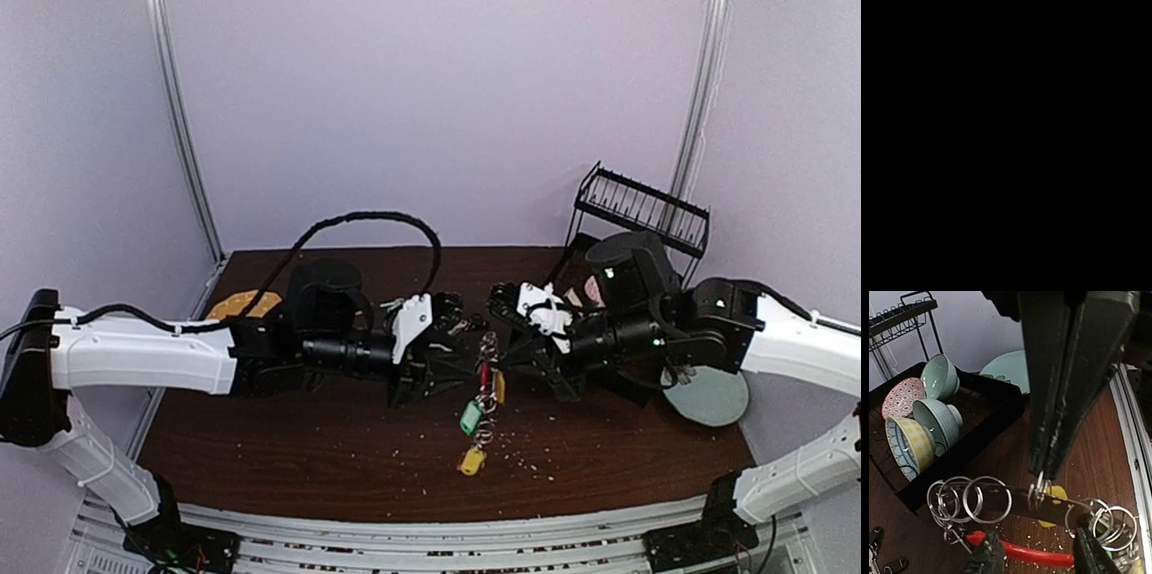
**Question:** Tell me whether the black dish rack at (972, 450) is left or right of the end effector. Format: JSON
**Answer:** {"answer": "left"}

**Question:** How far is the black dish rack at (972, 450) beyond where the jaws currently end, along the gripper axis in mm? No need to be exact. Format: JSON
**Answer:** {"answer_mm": 257}

